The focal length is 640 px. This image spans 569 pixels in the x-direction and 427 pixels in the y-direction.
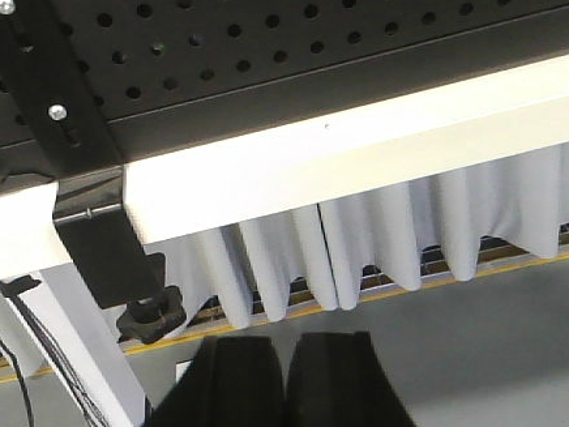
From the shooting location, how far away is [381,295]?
4.452ft

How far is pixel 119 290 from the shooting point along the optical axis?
0.31 m

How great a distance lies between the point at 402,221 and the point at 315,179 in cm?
96.6

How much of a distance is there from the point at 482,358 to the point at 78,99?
107.5 cm

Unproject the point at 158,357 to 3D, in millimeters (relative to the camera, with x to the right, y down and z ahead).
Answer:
(-263, 300, 1344)

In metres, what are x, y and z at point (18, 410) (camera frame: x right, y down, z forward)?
(-0.539, 0.400, 1.313)

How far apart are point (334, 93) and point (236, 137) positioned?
0.165ft

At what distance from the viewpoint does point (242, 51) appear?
27.8 cm

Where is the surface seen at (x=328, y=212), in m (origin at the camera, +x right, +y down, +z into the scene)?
(0.080, -0.002, 1.175)

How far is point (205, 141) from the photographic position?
30.4 centimetres

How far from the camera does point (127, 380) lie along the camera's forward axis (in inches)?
31.86

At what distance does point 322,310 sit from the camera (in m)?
1.36

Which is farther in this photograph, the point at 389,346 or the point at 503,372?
the point at 389,346

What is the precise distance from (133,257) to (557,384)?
3.379 ft

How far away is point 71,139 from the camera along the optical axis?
289 mm

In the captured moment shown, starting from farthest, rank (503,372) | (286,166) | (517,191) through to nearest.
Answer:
(517,191) → (503,372) → (286,166)

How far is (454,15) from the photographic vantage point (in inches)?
11.07

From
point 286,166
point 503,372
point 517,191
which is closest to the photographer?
point 286,166

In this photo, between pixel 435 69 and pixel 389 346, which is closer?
pixel 435 69

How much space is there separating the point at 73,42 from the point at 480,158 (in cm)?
18.3

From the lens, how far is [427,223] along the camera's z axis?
1.30 meters

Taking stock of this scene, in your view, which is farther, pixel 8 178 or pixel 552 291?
pixel 552 291

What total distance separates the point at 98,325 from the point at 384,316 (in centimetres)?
72.0
